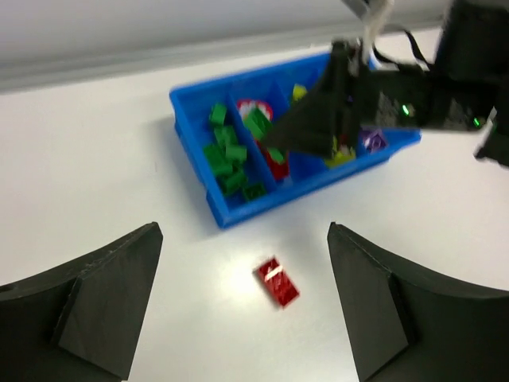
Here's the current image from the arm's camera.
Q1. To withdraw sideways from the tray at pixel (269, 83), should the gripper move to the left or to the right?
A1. left

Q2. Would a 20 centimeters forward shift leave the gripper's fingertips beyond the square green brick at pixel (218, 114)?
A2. Nope.

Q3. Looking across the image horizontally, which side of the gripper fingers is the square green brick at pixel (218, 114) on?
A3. left

